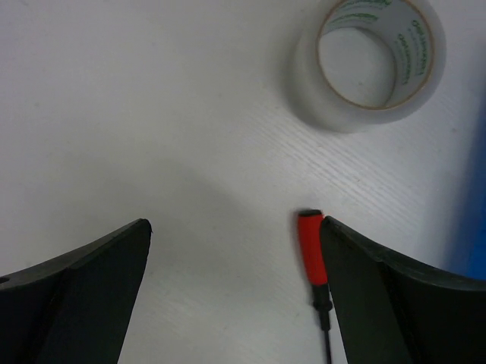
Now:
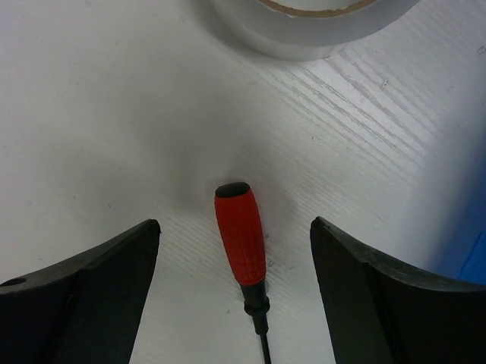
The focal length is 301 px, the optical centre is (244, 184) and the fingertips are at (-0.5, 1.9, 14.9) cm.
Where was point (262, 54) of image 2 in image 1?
[326, 128]
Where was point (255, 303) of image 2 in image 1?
[322, 301]
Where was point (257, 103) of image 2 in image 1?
[323, 158]
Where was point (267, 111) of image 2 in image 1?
[329, 163]
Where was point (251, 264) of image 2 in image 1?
[320, 268]
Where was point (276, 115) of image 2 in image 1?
[335, 166]
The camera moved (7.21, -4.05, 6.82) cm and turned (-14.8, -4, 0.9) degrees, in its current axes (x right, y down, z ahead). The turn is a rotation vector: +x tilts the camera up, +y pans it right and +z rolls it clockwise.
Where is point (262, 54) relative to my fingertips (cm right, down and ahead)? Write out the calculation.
In image 1: (326, 128)
Lens distortion: small
Corrected for the turn = (326, 128) rotated by (14.8, 4, -0.9) degrees = (356, 37)
Disparity in x = 356 - 262 = 94 px
Pixels from centre = 356 - 244 = 112 px
Depth = (focal length · move right - pixels from centre · move ahead) / disparity = (301 · 7.21 - 112 · 6.82) / 94 = (2170.21 - 763.84) / 94 = 1406.37 / 94 = 15.0 cm
Right of the camera = (x - centre x) · depth / focal length = (262 - 244) · 15.0 / 301 = 0.9 cm
Down from the camera = (y - centre y) · depth / focal length = (54 - 184) · 15.0 / 301 = -6.5 cm
Offset = (right, down, depth) - fingertips = (0.9, -6.5, 15.0) - (-0.5, 1.9, 14.9) = (1.4, -8.4, 0.1) cm
Would the fingertips close on that exact spot? no
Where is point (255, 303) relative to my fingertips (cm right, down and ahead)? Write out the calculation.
In image 1: (322, 301)
Lens distortion: small
Corrected for the turn = (322, 301) rotated by (14.8, 4, -0.9) degrees = (340, 218)
Disparity in x = 340 - 255 = 85 px
Pixels from centre = 340 - 244 = 96 px
Depth = (focal length · move right - pixels from centre · move ahead) / disparity = (301 · 7.21 - 96 · 6.82) / 85 = (2170.21 - 654.72) / 85 = 1515.49 / 85 = 17.8 cm
Right of the camera = (x - centre x) · depth / focal length = (255 - 244) · 17.8 / 301 = 0.7 cm
Down from the camera = (y - centre y) · depth / focal length = (303 - 184) · 17.8 / 301 = 7.0 cm
Offset = (right, down, depth) - fingertips = (0.7, 7.0, 17.8) - (-0.5, 1.9, 14.9) = (1.2, 5.1, 2.9) cm
Would the fingertips close on that exact spot? no
